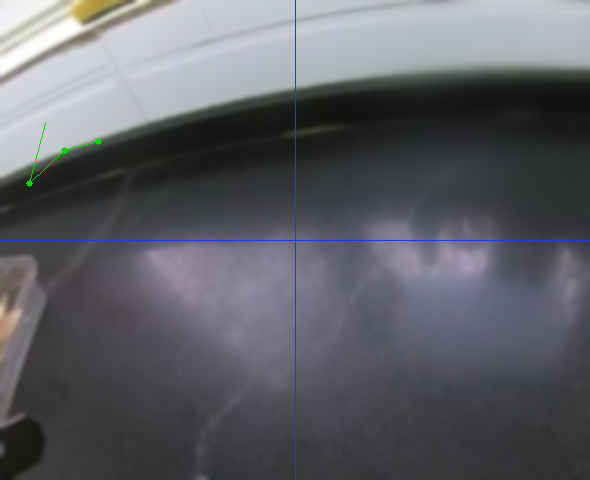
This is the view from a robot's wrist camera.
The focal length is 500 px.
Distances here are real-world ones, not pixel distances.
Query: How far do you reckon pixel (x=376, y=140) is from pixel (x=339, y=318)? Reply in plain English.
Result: Straight line: 0.185 m.
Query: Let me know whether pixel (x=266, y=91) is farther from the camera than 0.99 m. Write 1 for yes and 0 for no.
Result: 0
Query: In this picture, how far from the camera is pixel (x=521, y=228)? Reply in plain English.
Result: 0.349 m from the camera.
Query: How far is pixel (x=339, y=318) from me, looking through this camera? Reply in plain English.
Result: Roughly 0.350 m.
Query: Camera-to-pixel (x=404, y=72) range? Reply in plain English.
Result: Pixel (x=404, y=72) sits about 0.438 m away.
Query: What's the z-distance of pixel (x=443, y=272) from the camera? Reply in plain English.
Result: The depth is 0.346 m.
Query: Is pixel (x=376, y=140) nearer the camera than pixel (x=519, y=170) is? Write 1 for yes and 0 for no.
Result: 0
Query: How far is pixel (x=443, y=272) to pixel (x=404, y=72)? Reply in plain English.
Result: Somewhere around 0.202 m.
